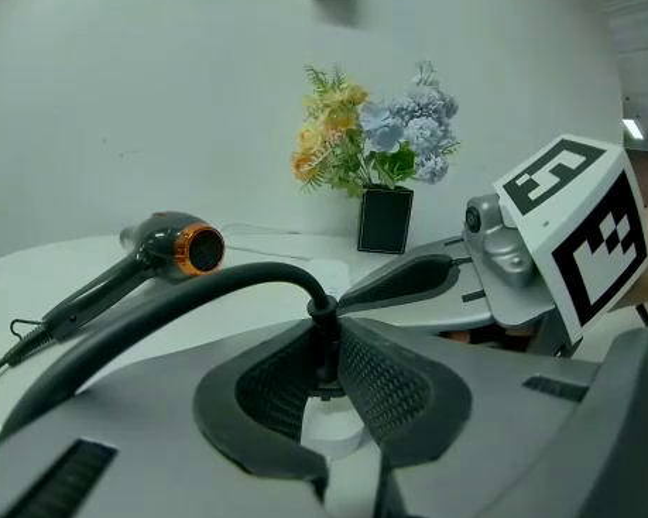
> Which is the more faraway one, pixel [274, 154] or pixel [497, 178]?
pixel [497, 178]
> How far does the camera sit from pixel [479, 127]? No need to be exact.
approximately 16 inches
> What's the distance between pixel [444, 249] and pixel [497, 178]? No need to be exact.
approximately 23 inches
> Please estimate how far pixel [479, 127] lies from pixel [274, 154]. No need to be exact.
approximately 21 inches
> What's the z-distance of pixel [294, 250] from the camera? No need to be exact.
approximately 16 inches
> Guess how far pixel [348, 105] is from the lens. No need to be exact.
approximately 9 inches
